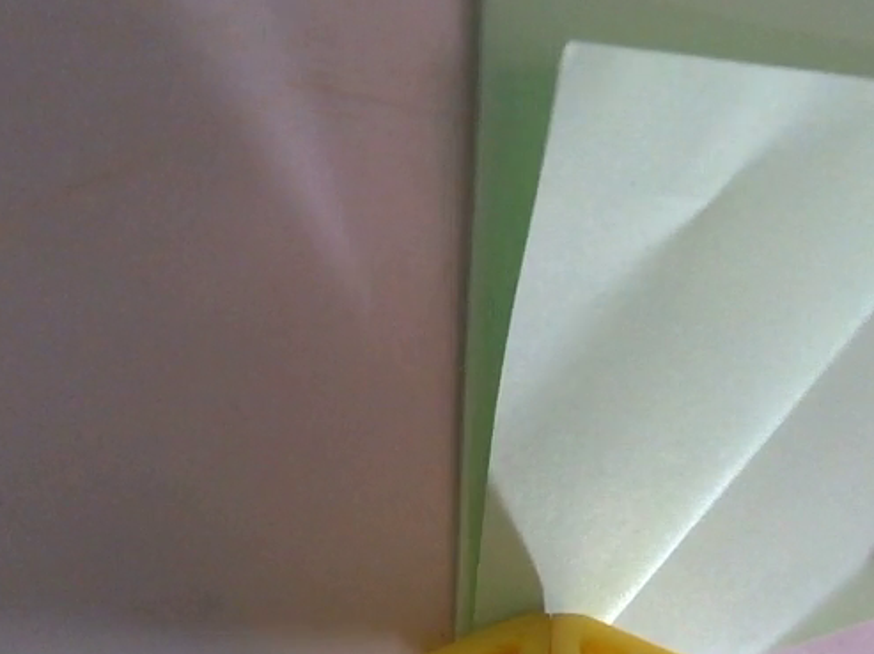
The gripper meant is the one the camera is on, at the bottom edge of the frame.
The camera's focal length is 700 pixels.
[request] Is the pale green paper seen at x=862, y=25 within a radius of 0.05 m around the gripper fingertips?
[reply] no
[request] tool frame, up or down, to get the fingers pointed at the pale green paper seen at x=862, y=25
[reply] up
